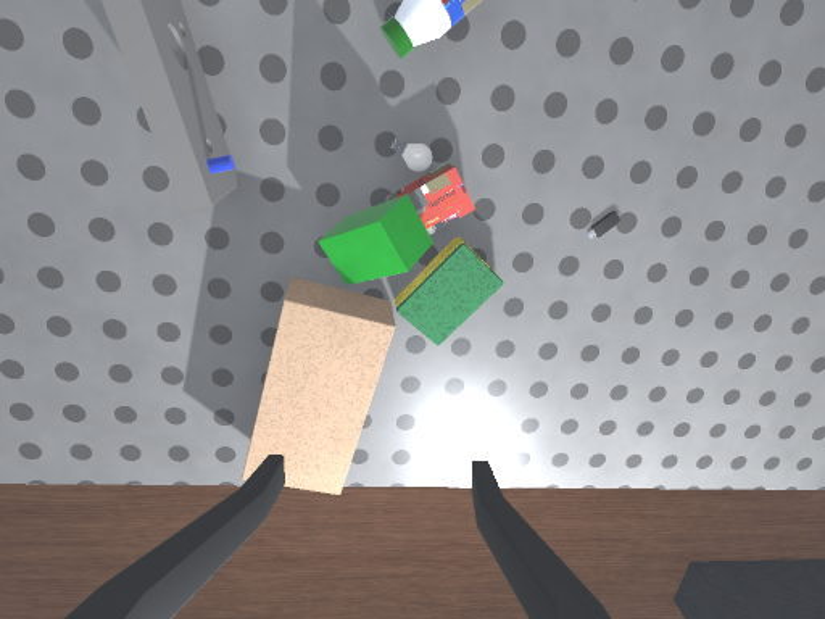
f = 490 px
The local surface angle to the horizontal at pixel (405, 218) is 50 deg.
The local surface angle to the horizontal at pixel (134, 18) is 1 deg.
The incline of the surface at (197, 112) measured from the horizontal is 90 deg.
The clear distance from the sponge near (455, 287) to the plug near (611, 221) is 4 in.
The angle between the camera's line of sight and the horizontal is 66 deg.
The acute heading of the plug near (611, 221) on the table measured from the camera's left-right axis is 38 deg.
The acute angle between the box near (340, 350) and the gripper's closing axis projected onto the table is 72 deg.
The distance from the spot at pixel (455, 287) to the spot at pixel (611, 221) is 7 in.
